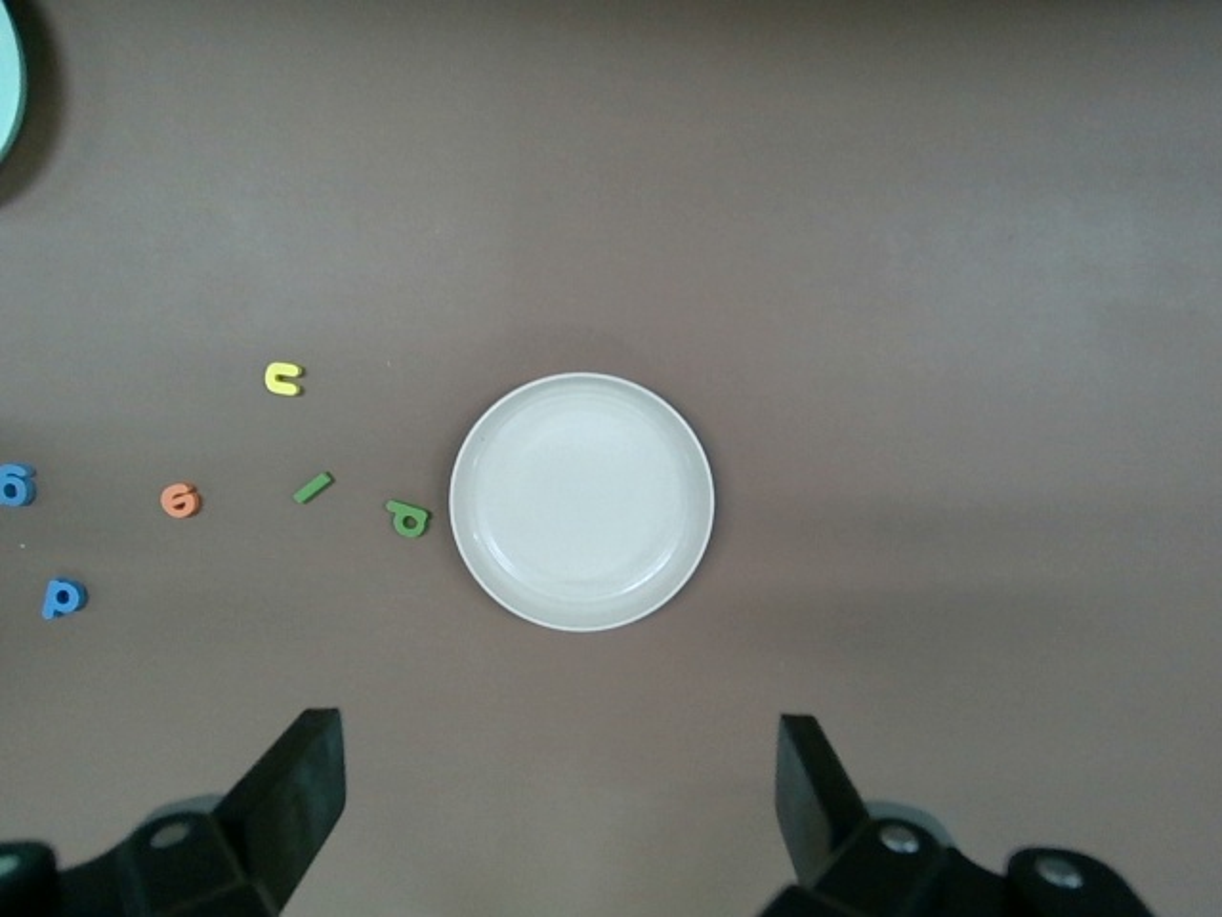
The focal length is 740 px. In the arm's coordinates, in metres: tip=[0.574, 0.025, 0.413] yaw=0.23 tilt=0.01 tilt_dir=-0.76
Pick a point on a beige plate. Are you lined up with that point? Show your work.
Beige plate: pixel (581, 501)
Where the gripper would land: (593, 473)
Offset right in the picture ≈ -0.009 m
Offset up in the picture ≈ -0.022 m
Picture right, in the arm's axes = (cos(yaw), sin(yaw)) = (cos(0.23), sin(0.23)) = (0.974, 0.228)
Picture up, in the arm's axes = (-sin(yaw), cos(yaw)) = (-0.228, 0.974)
Move = offset right × picture right + offset up × picture up = -0.009 × (0.974, 0.228) + (-0.022) × (-0.228, 0.974) = (-0.004, -0.023) m
Target = tip + move = (0.574, 0.025) + (-0.004, -0.023) = (0.570, 0.002) m
Length of the move = √((-0.004)² + (-0.023)²) = 0.023 m
Lined up (within 0.02 m)? 0.023 ≥ 0.02, so no
